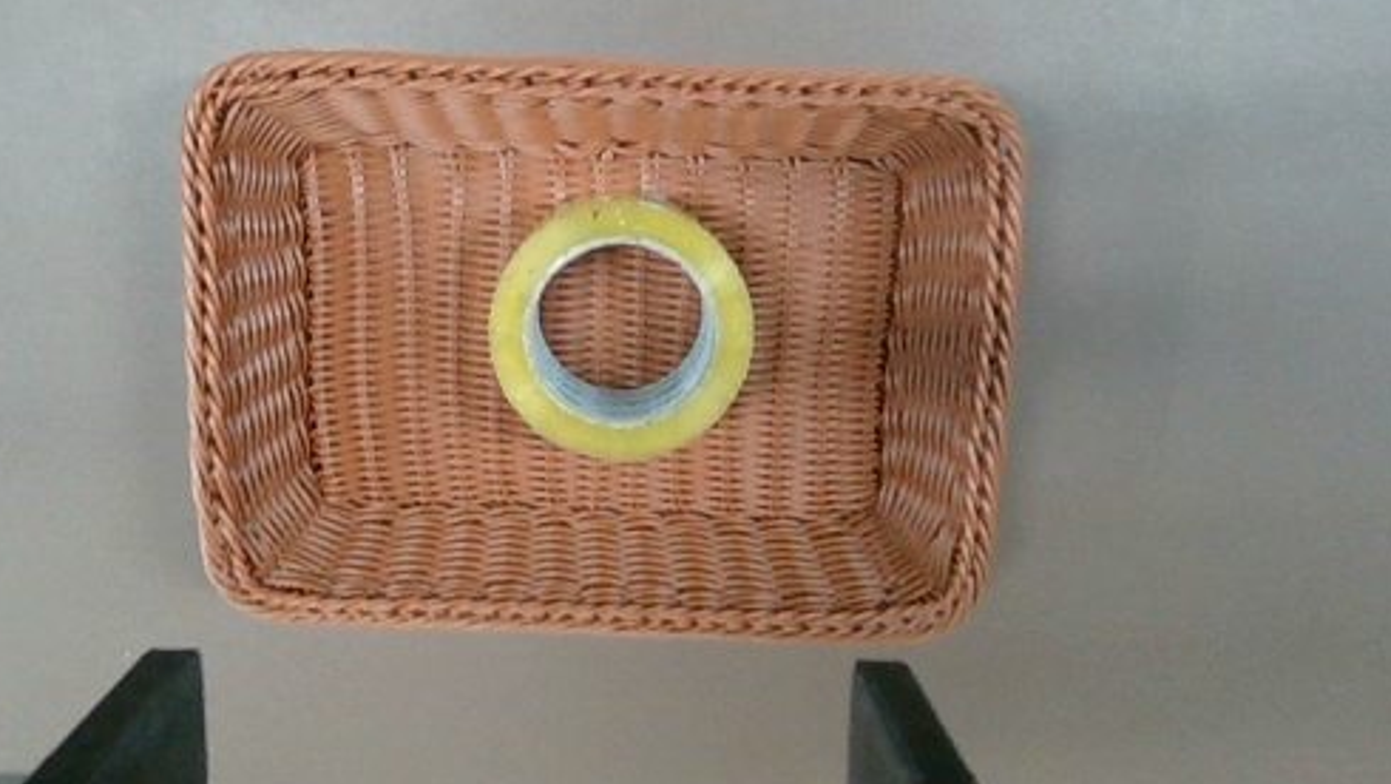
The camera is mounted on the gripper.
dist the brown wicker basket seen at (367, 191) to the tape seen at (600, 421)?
Looks like 151 mm.

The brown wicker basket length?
That's around 346 mm.

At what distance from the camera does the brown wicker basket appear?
I'd say 508 mm.

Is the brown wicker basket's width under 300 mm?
Yes

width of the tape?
Roughly 111 mm.

